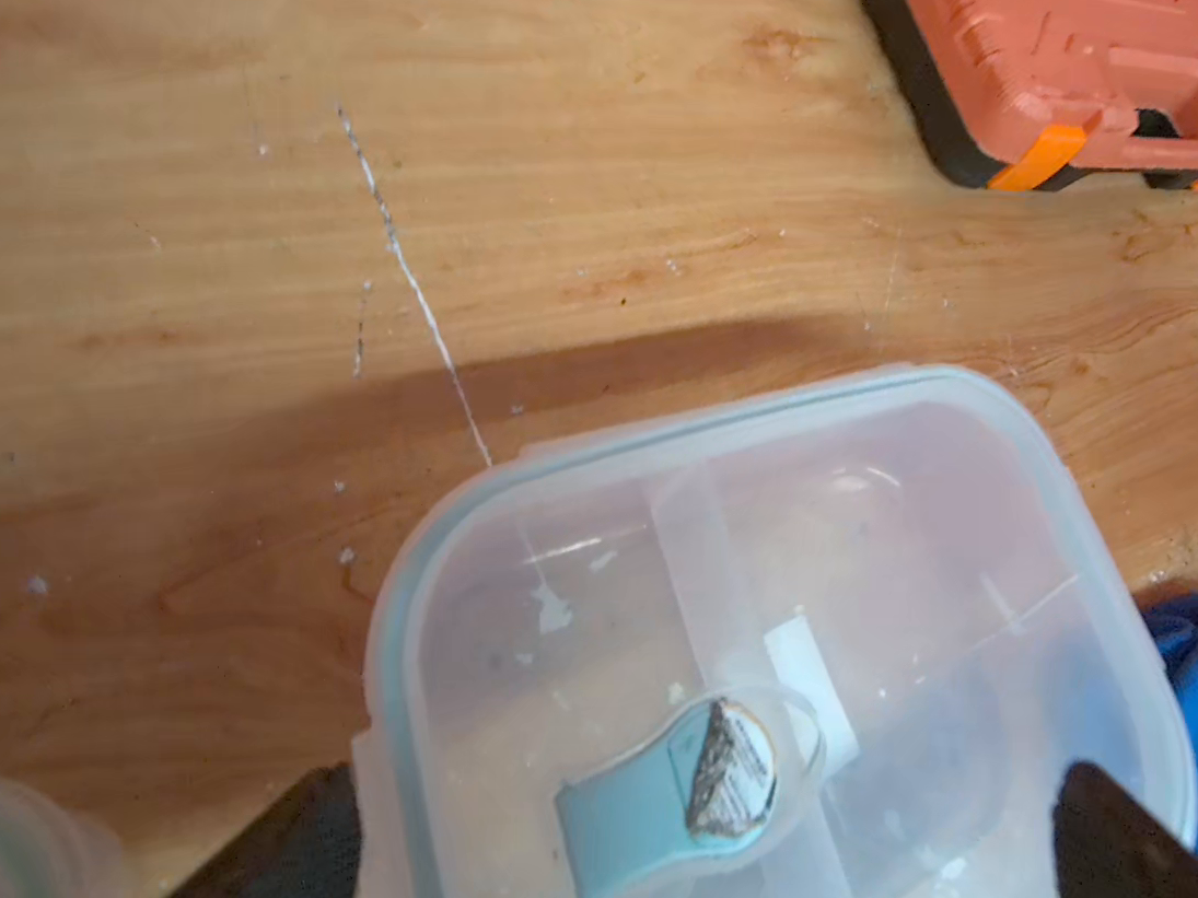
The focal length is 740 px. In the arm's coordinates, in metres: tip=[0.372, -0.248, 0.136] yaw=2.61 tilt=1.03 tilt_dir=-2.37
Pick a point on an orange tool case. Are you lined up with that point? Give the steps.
Orange tool case: at (1073, 55)
Spot straight below the gripper: (514, 811)
Gap right in the picture ≈ 0.225 m
Gap up in the picture ≈ 0.305 m
Picture right, in the arm's axes = (cos(yaw), sin(yaw)) = (cos(2.61), sin(2.61)) = (-0.862, 0.507)
Picture up, in the arm's axes = (-sin(yaw), cos(yaw)) = (-0.507, -0.862)
Move = gap right × picture right + gap up × picture up = 0.225 × (-0.862, 0.507) + 0.305 × (-0.507, -0.862) = (-0.349, -0.149) m
Goal = tip + move = (0.372, -0.248) + (-0.349, -0.149) = (0.023, -0.397) m
Distance to move = √((-0.349)² + (-0.149)²) = 0.379 m
Lined up (within 0.02 m)? 0.379 ≥ 0.02, so no
